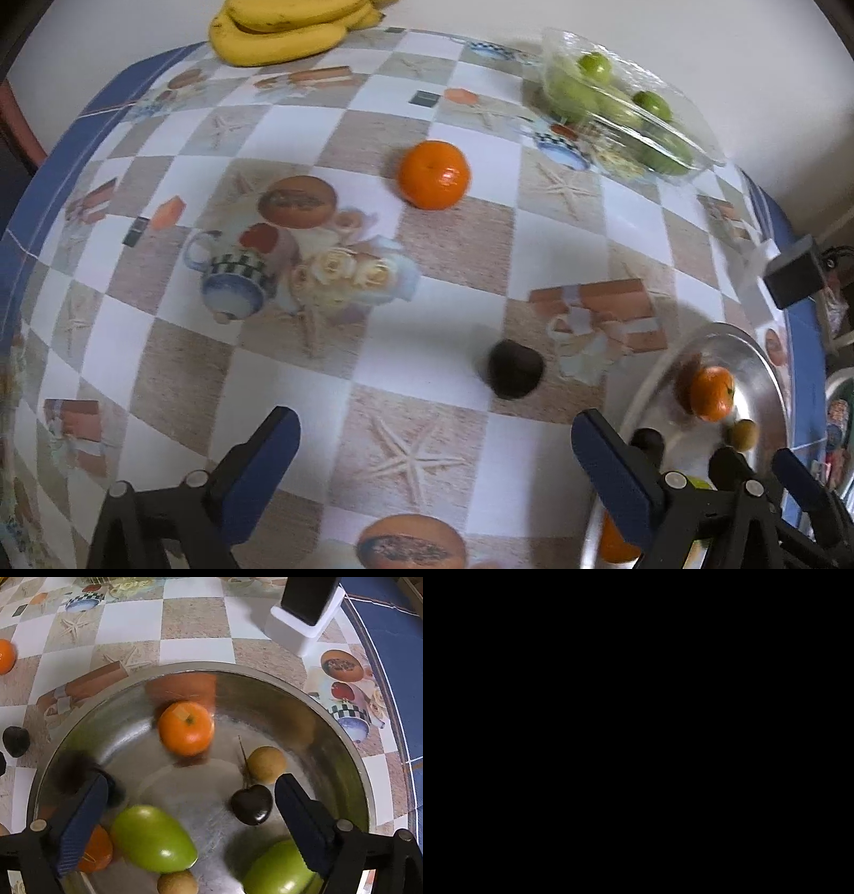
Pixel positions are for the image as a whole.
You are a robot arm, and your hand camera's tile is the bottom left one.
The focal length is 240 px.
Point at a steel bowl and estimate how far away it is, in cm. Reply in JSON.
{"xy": [327, 725], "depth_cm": 14.6}
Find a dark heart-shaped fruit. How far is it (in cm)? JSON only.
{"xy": [252, 804], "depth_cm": 13.9}
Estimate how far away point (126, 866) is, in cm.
14.1
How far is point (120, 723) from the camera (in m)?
0.171
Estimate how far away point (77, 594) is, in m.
0.260
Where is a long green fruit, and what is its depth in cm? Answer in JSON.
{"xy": [153, 838], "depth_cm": 12.0}
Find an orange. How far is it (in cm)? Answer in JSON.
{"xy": [187, 728], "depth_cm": 15.4}
